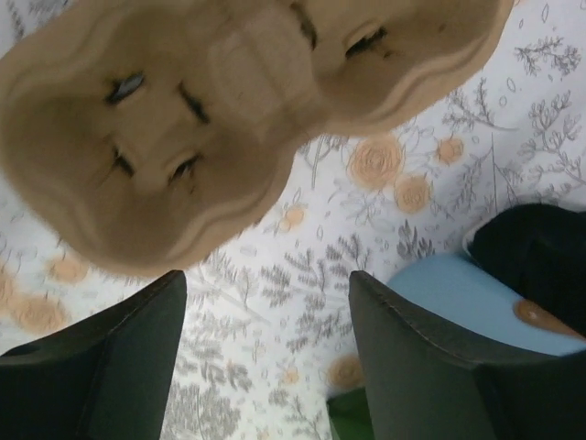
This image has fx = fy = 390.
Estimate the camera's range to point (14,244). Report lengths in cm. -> 22.3cm
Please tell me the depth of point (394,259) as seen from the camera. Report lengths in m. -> 0.303m
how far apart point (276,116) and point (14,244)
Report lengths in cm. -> 17.9cm
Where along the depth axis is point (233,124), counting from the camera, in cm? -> 16.7cm
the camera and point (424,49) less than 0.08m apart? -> no
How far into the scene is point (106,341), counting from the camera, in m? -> 0.078m
